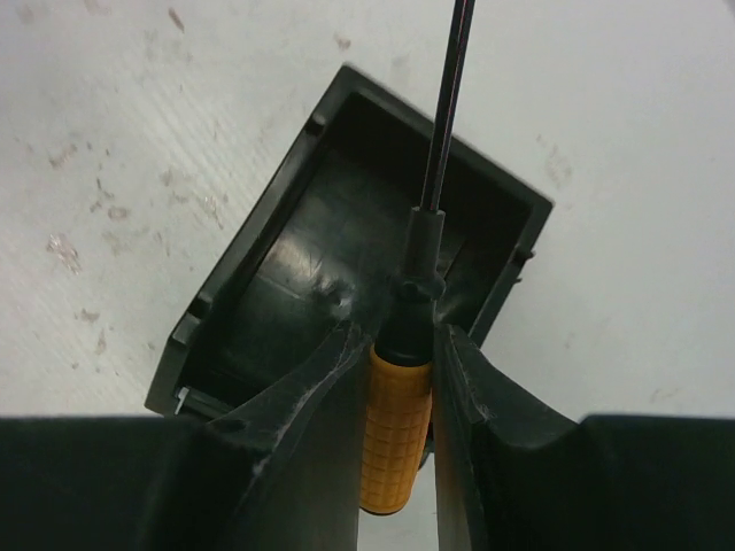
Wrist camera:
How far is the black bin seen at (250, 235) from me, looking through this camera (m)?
Around 0.211 meters.

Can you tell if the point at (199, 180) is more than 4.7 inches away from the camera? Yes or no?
Yes

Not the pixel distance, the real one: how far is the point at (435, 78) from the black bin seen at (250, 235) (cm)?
Looks like 17.1 centimeters.

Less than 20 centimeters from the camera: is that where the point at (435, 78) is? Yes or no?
No

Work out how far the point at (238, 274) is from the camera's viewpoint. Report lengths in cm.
21.8 centimeters.

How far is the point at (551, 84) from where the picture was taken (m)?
About 0.325 meters.

